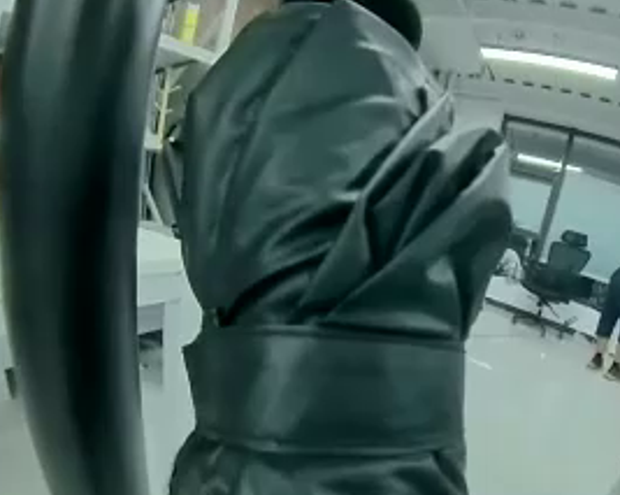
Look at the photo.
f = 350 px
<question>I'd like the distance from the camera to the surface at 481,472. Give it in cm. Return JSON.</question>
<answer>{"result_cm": 111}</answer>
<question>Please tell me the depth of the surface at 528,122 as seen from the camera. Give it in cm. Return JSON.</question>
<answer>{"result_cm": 412}</answer>
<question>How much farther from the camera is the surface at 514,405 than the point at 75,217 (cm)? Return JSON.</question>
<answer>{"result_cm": 159}</answer>
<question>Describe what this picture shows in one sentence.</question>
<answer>A shiny black, leather-like garment or covering with a wide band fills the middle of the view, with a bright room containing an office chair and part of a person's legs behind it.</answer>
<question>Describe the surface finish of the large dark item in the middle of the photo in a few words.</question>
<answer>Smooth and shiny, with creases and folds</answer>
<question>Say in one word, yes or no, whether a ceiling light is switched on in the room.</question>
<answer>Yes</answer>
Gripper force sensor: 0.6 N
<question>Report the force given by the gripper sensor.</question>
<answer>0.6 N</answer>
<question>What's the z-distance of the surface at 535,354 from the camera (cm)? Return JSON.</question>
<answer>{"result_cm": 261}</answer>
